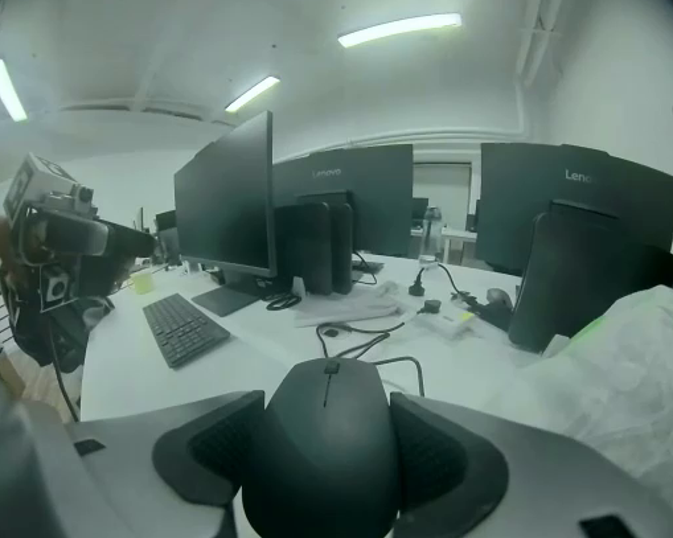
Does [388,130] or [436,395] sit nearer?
[436,395]

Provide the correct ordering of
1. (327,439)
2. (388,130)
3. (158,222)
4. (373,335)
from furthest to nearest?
(388,130), (158,222), (373,335), (327,439)

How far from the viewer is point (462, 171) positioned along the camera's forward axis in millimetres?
2713

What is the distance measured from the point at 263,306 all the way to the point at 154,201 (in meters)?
3.736

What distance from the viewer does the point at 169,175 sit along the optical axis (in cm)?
276.4

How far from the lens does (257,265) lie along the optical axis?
390 millimetres

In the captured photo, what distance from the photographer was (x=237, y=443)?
5.5cm

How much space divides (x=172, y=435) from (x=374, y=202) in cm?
63.2

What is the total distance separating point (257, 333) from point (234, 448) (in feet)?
1.186

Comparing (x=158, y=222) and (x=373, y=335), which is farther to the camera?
(x=158, y=222)

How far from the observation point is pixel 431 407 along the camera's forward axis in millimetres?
61

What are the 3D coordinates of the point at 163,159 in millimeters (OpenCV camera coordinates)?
(-2966, -2037, 2631)

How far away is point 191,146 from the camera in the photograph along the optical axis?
9.859 ft

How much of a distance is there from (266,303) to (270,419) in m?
0.490

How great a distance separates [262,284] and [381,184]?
47.6 cm

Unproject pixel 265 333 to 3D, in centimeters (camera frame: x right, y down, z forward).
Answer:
(-15.0, 13.4, 38.8)

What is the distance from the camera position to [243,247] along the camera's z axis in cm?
40.4

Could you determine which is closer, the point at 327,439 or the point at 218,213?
the point at 327,439

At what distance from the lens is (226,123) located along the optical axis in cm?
346.2

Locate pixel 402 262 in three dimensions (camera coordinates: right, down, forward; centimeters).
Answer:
(30.6, -3.4, 90.9)

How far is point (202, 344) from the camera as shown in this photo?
1.037 feet

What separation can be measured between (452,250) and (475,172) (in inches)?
48.23

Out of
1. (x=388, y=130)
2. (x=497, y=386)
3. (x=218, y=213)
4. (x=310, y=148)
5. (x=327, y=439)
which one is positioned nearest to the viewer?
(x=327, y=439)
